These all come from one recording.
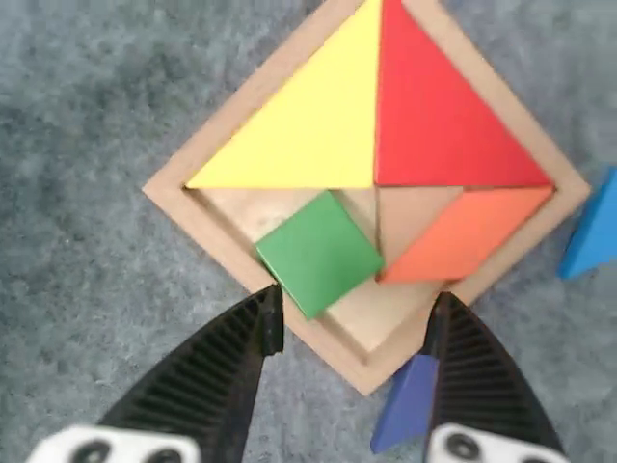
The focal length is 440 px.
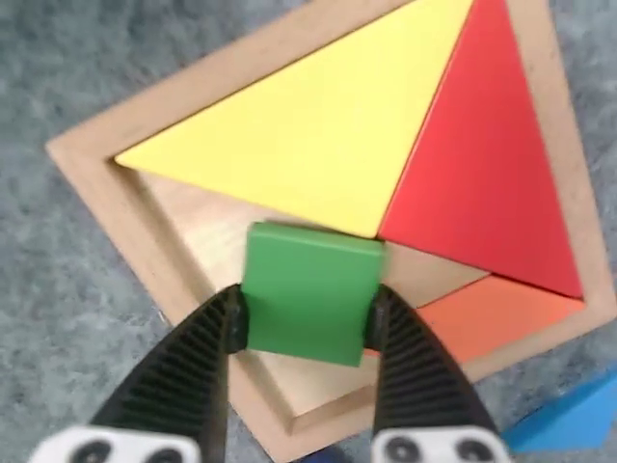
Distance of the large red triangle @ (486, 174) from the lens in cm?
About 11.8 cm
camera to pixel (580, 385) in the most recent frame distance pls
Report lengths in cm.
About 15.4 cm
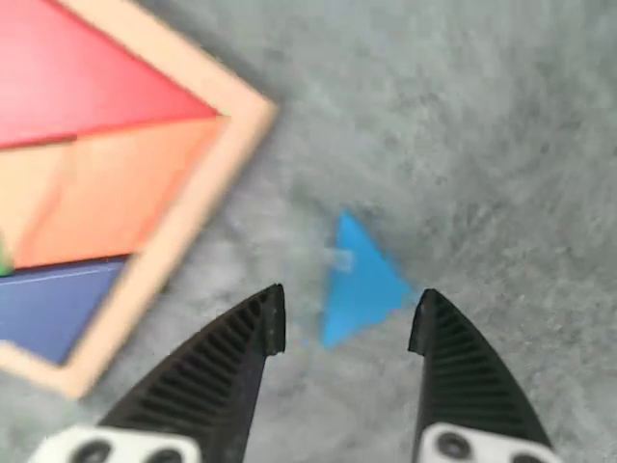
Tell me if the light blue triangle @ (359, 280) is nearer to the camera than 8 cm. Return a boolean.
False
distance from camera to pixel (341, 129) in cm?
About 12.7 cm
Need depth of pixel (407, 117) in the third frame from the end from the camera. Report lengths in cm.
About 16.0 cm
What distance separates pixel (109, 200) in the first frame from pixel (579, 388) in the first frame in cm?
About 21.5 cm
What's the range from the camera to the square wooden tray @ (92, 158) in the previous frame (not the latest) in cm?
About 10.8 cm
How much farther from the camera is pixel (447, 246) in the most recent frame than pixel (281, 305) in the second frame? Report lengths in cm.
2.4 cm
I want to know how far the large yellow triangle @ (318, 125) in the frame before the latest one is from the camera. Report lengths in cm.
About 10.9 cm
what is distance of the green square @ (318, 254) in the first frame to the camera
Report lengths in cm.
About 16.7 cm
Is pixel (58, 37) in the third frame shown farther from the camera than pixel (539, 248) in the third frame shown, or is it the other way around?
Pixel (539, 248) in the third frame shown
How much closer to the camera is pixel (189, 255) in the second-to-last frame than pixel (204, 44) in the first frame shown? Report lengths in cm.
3.7 cm
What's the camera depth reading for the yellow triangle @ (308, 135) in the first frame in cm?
About 15.9 cm
